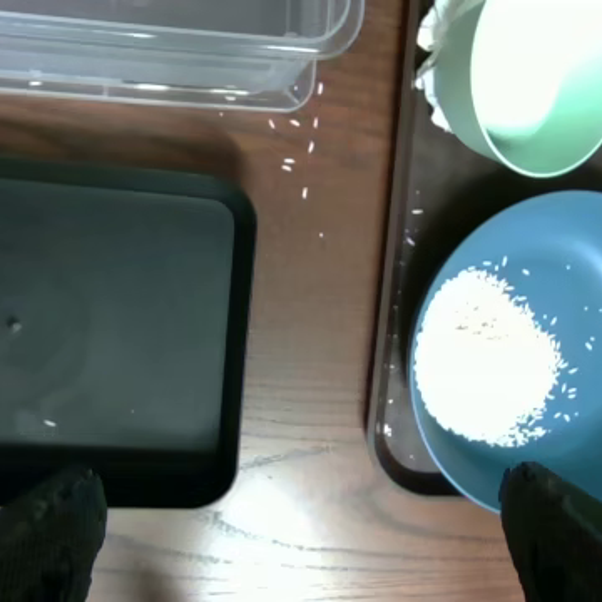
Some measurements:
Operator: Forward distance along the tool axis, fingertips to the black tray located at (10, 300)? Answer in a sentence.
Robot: Depth-wise, along the approach, the black tray located at (10, 300) lies in front of the fingers by 8.1 in.
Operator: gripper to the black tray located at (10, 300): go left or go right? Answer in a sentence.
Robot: The black tray located at (10, 300) is positioned to the gripper's left.
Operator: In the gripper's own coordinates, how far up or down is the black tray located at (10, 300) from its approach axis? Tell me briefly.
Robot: You'd move 2.5 in down.
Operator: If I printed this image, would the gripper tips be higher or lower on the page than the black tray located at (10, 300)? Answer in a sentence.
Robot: The gripper tips are lower in the image.
